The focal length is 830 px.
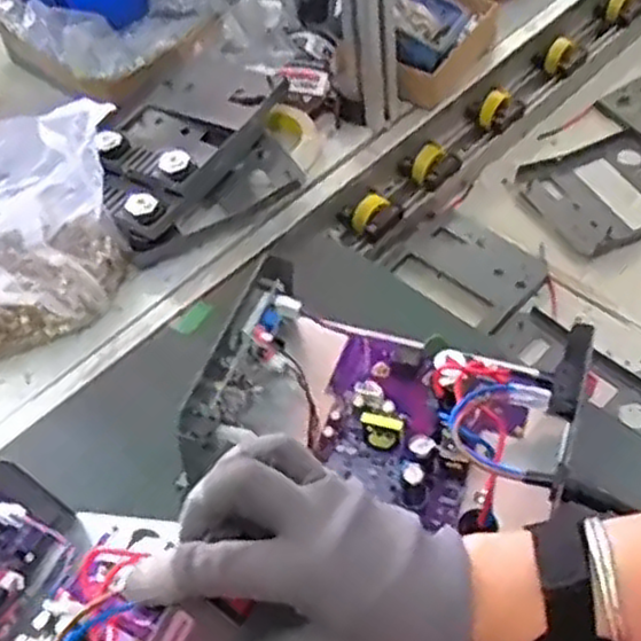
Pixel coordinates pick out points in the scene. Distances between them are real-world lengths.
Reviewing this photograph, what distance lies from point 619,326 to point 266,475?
607mm

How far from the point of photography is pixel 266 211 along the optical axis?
0.858 metres

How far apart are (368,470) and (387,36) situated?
535 millimetres

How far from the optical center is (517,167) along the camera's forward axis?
1.003m

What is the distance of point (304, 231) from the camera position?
915mm

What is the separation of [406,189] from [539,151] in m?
0.188

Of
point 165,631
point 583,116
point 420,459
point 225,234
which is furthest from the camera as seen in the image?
point 583,116

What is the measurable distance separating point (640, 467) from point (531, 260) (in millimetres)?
320

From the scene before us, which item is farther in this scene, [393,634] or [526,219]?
[526,219]

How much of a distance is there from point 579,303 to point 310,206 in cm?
30.6

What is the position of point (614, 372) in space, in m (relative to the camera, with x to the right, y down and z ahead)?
(0.296, 0.051, 0.804)

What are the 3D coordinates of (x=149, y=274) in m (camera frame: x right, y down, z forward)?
(-0.159, -0.041, 0.835)

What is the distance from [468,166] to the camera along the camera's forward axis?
997 millimetres

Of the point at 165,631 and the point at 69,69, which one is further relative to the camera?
the point at 69,69

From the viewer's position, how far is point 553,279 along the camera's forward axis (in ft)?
2.971

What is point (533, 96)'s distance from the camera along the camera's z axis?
1051 millimetres

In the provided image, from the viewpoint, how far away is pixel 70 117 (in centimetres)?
69.4

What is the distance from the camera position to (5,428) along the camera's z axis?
2.457 ft

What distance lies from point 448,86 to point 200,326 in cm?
42.5

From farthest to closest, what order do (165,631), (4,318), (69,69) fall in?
(69,69) → (4,318) → (165,631)

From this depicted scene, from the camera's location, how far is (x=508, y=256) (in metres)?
0.915

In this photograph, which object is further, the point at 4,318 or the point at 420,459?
the point at 4,318

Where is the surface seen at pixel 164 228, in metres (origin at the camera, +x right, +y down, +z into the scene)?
(-0.143, -0.085, 0.831)
